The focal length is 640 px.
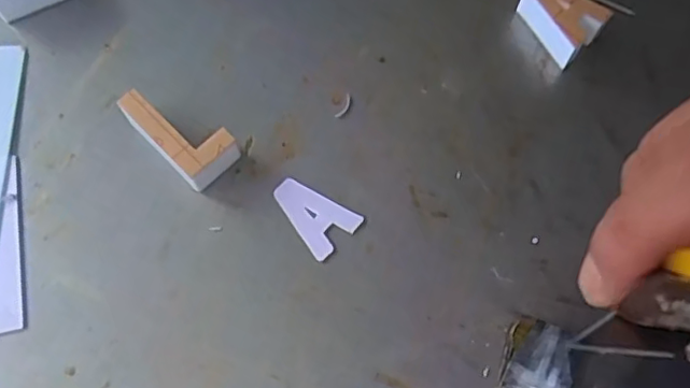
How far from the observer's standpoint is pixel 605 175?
2.039 ft

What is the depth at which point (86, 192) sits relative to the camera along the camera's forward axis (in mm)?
635

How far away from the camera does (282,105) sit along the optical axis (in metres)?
0.662

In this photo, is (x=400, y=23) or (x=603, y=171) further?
(x=400, y=23)

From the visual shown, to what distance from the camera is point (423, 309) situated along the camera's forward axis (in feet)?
1.910

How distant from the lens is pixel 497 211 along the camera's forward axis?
2.026 ft

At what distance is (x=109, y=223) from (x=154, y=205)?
0.149 ft

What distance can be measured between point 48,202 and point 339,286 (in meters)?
0.296

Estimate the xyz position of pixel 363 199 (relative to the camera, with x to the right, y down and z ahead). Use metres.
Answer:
(0.018, 0.005, 0.622)

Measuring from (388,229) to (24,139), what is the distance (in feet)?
1.241

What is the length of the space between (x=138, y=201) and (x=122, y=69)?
14.6 cm

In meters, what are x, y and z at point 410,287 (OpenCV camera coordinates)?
(0.060, 0.086, 0.590)

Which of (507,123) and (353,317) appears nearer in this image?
(353,317)

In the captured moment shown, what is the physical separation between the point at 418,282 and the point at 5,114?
0.450m

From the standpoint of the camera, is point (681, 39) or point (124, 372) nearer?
point (124, 372)

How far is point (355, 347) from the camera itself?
571 millimetres

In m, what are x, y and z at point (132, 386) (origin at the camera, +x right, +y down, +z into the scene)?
(-0.186, 0.169, 0.568)

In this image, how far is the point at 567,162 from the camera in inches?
24.74

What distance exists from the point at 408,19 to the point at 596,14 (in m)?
0.192

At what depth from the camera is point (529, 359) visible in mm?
563

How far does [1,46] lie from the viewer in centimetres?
68.5
